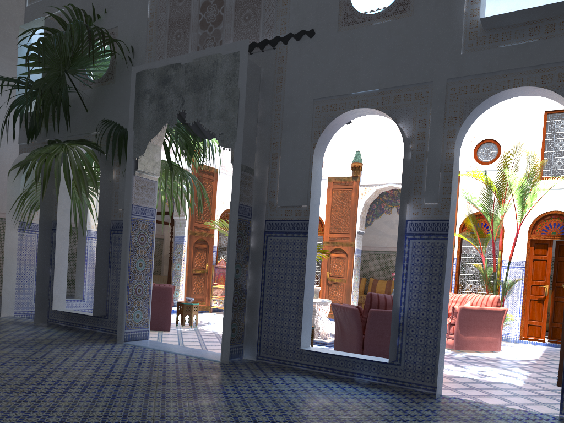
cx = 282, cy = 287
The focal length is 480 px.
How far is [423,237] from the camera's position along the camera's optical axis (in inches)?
123

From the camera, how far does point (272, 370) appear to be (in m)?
3.45

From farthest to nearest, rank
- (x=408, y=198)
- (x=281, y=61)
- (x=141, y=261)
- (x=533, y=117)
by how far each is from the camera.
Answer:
1. (x=533, y=117)
2. (x=141, y=261)
3. (x=281, y=61)
4. (x=408, y=198)

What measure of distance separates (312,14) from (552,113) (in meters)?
4.85

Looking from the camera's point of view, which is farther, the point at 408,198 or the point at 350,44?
the point at 350,44

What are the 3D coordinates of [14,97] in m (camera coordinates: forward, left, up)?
(8.21, 4.55, 3.23)

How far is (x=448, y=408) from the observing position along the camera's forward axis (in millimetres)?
2729

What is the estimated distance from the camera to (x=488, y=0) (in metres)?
7.25

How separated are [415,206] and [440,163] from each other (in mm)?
307

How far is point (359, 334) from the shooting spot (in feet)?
13.1

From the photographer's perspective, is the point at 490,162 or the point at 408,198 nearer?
the point at 408,198

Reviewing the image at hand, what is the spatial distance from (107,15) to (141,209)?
2117mm

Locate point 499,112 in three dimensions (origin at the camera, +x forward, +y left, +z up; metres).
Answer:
(7.16, -3.23, 2.61)

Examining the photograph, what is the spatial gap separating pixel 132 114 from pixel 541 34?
3107 millimetres

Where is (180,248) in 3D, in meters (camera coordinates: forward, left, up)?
(8.09, 1.69, 0.66)

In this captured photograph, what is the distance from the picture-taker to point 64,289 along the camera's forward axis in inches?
199

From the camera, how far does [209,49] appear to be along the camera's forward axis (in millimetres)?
3715

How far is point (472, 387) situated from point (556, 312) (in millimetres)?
3943

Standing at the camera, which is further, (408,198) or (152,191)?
(152,191)

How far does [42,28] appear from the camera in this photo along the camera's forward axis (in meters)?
4.70

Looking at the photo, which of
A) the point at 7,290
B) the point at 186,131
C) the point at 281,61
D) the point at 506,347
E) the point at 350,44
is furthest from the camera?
the point at 506,347

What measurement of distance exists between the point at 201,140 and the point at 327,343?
2.61 meters

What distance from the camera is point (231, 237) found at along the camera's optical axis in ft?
11.8
